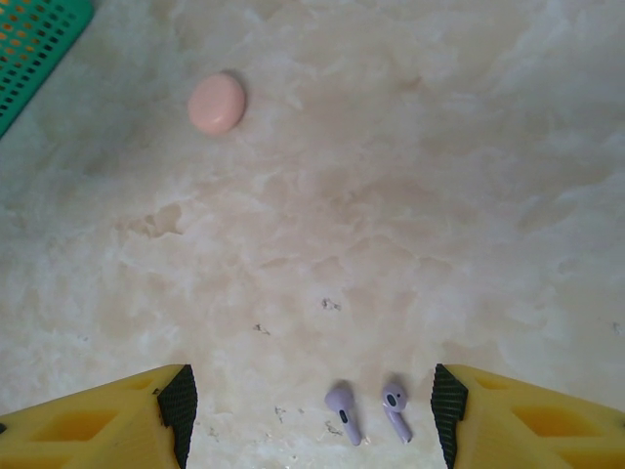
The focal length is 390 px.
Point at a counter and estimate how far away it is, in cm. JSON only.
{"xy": [391, 195], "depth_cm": 24.3}
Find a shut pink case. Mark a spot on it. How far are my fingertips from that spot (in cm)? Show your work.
Where the fingertips would meet: at (315, 383), depth ≈ 9.3 cm
Shut pink case: at (217, 103), depth ≈ 28.9 cm
Forward = object depth − fingertip depth = 28.9 − 9.3 = 19.6 cm
Right of the fingertips ≈ -7.3 cm
Down from the fingertips ≈ -13.7 cm
Total distance = √(forward² + right² + down²) = √(19.6² + (-7.3)² + (-13.7)²) = 25.0 cm
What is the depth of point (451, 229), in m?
0.225
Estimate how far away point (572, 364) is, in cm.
19.0
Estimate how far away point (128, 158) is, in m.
0.350
